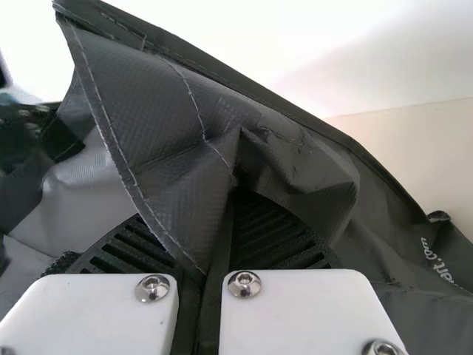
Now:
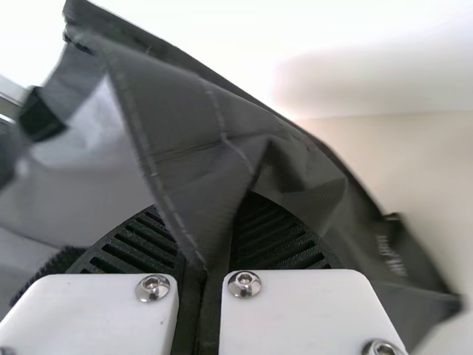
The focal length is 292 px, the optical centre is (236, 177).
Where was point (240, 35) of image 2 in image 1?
[256, 37]
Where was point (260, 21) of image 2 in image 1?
[274, 20]
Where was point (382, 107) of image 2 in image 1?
[414, 97]
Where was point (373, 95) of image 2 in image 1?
[403, 85]
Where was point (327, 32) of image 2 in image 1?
[345, 22]
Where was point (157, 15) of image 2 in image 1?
[173, 27]
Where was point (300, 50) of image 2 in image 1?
[319, 45]
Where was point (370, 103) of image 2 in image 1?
[400, 93]
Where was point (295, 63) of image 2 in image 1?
[314, 59]
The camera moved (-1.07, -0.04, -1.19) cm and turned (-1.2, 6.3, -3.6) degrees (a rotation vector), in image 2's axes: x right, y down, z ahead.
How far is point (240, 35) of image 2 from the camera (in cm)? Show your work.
In image 1: (256, 37)
Lens distortion: small
Corrected for the turn = (256, 37) rotated by (1.2, -6.3, 3.6) degrees = (233, 30)
Parallax in x = 233 - 240 = -7 px, too small to triangulate
Estimated depth ≈ 42.4 cm
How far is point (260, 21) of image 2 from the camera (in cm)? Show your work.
In image 1: (274, 20)
Lens distortion: small
Corrected for the turn = (274, 20) rotated by (1.2, -6.3, 3.6) degrees = (252, 15)
Parallax in x = 252 - 260 = -8 px, too small to triangulate
Estimated depth ≈ 38.0 cm
